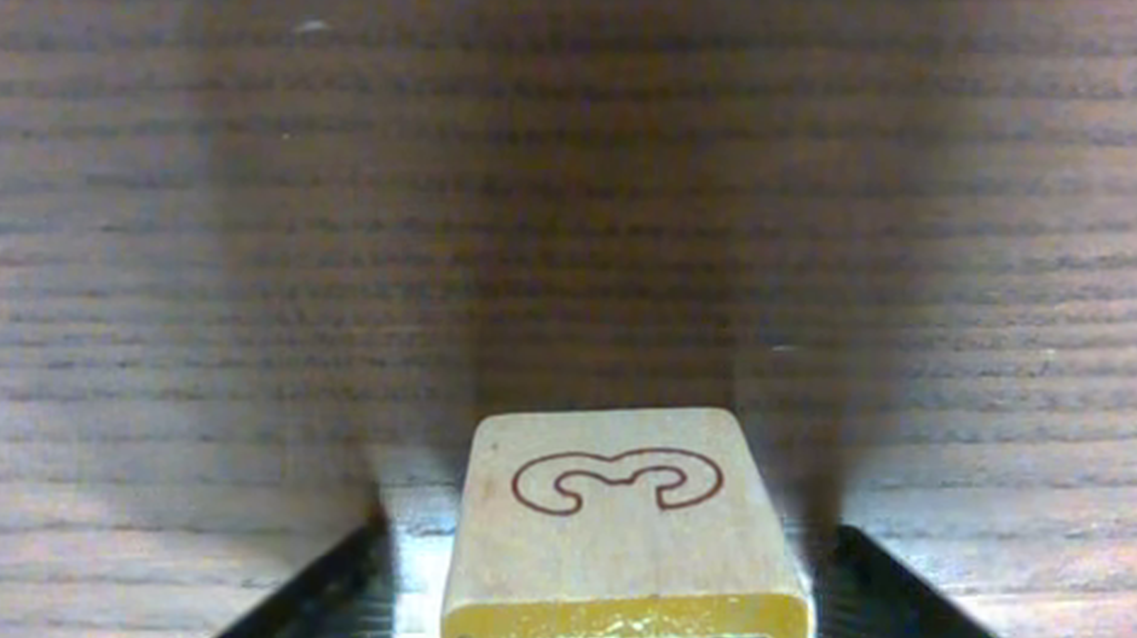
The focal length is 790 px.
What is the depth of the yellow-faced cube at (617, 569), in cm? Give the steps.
True span ≈ 2.9 cm
Endpoints: (451, 569), (797, 569)
Span in pixels = 797 - 451 = 346 px
Depth = focal length * true span / span in pixels = 790 * 2.9 / 346 = 6.6 cm
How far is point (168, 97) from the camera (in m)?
0.075
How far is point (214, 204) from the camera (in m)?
0.079
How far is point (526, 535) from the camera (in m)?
0.069
